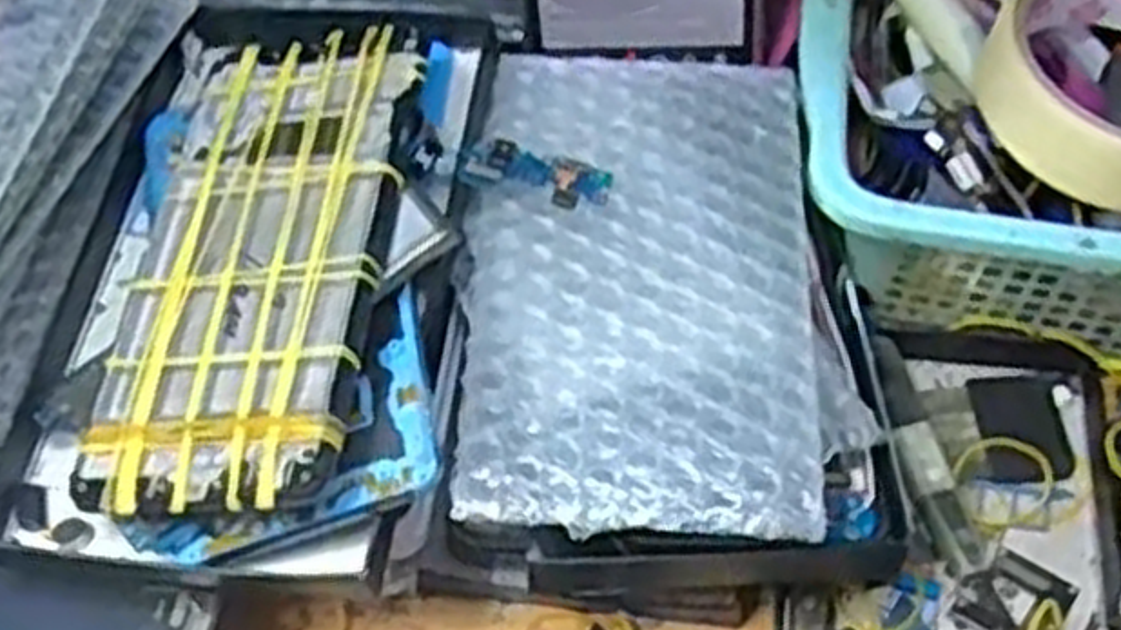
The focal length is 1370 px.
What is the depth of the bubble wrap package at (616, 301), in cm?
37.7
